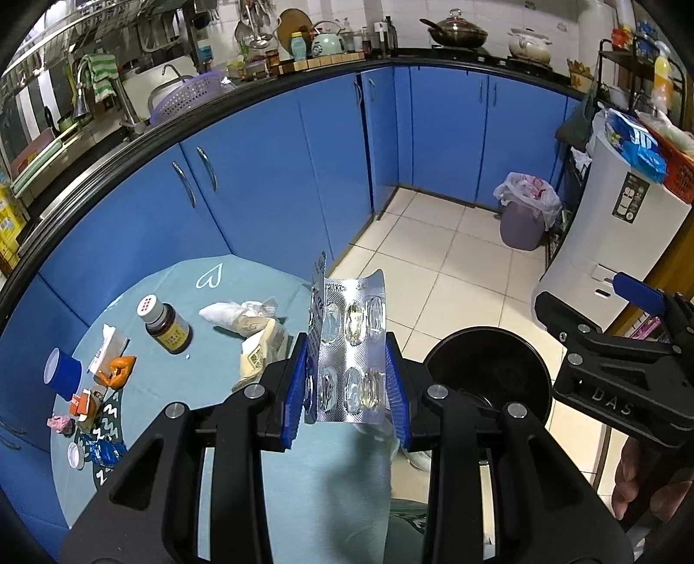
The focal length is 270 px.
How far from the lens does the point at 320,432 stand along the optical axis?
0.643 ft

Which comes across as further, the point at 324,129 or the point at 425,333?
the point at 425,333

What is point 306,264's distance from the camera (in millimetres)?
952

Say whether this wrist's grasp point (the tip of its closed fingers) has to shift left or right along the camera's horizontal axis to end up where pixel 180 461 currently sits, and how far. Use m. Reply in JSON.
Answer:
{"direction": "left", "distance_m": 0.041}

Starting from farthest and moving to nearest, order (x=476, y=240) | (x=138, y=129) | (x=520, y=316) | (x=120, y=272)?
(x=476, y=240)
(x=520, y=316)
(x=138, y=129)
(x=120, y=272)

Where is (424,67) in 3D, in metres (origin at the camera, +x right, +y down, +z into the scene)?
(0.361, -0.971, 0.902)

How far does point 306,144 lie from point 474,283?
0.824 metres

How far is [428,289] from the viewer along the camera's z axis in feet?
3.365

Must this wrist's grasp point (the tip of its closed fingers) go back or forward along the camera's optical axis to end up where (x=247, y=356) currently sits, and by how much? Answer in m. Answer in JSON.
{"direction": "forward", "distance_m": 0.102}

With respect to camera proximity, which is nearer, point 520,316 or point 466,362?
point 466,362

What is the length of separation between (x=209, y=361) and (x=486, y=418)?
0.896 ft

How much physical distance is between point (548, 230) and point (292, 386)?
141.2cm

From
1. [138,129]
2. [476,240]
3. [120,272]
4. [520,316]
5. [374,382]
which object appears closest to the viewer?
[374,382]

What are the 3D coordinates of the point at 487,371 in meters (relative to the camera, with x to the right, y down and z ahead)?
(0.283, 0.183, 0.459)

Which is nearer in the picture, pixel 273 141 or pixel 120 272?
pixel 120 272

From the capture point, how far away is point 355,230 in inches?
46.95

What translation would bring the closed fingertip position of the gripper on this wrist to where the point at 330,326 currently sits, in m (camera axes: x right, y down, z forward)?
(-0.007, -0.012, -0.005)

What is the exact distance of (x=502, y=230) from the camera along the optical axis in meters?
1.149

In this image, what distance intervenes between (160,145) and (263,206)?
13.37 inches

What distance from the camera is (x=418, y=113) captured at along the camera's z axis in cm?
110.6

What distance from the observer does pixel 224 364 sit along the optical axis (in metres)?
0.251

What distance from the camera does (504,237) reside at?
1.137 metres

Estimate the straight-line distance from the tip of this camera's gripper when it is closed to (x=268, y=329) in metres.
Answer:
0.129

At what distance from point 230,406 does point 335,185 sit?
950 millimetres

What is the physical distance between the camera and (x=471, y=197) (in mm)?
1293

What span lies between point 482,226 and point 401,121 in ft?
2.252

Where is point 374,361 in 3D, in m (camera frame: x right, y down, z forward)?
(0.013, 0.037, 0.118)
